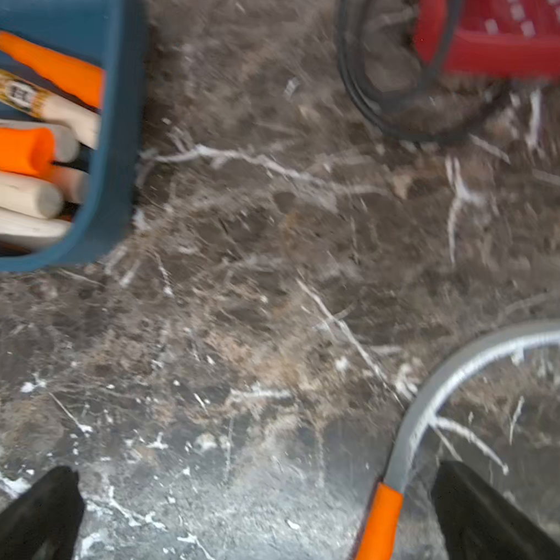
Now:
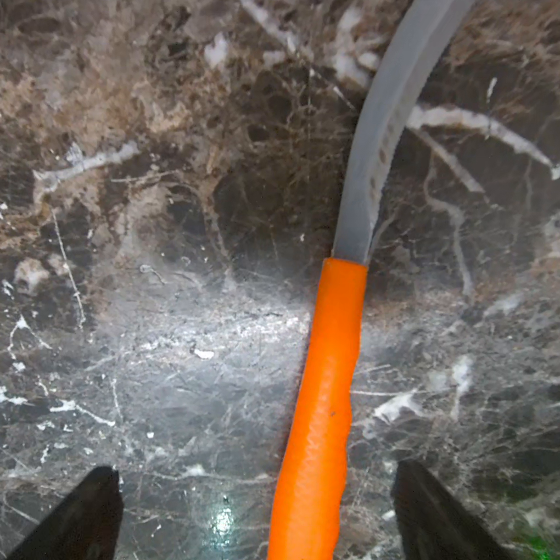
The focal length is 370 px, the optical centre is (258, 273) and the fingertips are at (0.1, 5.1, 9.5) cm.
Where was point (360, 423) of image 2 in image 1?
out of view
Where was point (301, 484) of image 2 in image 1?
out of view
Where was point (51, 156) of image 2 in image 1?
[243, 384]
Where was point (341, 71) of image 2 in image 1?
[399, 388]
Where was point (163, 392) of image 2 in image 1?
[258, 546]
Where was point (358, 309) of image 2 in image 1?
[395, 521]
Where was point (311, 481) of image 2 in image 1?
out of view
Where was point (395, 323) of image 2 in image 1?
[415, 537]
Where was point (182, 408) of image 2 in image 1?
out of view
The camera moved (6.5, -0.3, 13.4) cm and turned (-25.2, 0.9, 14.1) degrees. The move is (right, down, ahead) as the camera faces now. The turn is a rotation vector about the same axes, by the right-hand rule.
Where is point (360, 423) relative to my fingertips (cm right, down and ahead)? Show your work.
Same point in image 1: out of view, so can't triangulate
Estimated depth ~ 15.8 cm
Right of the camera ~ 4.4 cm
Down from the camera ~ 6.0 cm
From the fingertips = (right, down, depth) - fingertips = (4.4, 6.0, 15.8) - (0.1, 5.1, 9.5) = (4.3, 0.9, 6.3) cm
Between the fingers? no
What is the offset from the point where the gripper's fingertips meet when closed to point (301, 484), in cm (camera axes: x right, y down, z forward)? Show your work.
Same point in image 1: out of view, so can't triangulate
Estimated depth ~ 14.8 cm
Right of the camera ~ 1.8 cm
Down from the camera ~ 7.9 cm
From the fingertips = (right, down, depth) - fingertips = (1.8, 7.9, 14.8) - (0.1, 5.1, 9.5) = (1.7, 2.8, 5.3) cm
Between the fingers? no
